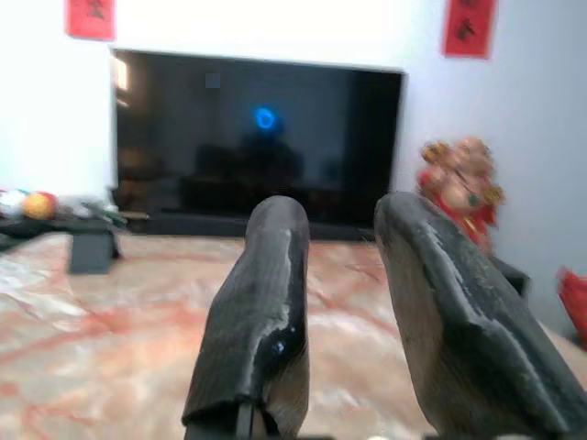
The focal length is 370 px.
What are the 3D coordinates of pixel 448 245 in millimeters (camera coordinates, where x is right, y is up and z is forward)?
(29, -5, 69)

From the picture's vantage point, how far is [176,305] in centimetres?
46.5

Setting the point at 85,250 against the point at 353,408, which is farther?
the point at 85,250

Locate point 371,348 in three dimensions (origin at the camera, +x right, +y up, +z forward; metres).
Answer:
(0.084, -0.142, 0.399)

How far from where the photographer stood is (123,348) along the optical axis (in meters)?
0.36

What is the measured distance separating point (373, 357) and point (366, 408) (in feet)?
0.28

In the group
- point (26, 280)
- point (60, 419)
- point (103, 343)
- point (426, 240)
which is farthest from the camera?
point (26, 280)

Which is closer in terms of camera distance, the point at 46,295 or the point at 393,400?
the point at 393,400

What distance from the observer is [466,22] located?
4.249ft

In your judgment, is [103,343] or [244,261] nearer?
[244,261]

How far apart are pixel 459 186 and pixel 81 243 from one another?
1.16 m

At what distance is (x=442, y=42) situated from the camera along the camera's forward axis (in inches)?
51.33

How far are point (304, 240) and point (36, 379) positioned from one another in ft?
1.12

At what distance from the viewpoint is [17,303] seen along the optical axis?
1.422 feet

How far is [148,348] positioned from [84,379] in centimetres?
6.4

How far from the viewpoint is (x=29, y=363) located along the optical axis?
32.6 cm

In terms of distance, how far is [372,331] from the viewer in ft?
1.43

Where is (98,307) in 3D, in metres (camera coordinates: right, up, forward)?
(-0.236, -0.108, 0.442)

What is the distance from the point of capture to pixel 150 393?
0.30 meters

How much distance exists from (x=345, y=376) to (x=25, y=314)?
14.07 inches

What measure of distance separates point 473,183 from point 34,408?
133.1 cm

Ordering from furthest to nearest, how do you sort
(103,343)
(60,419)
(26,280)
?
1. (26,280)
2. (103,343)
3. (60,419)

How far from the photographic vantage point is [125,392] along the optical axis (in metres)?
0.30
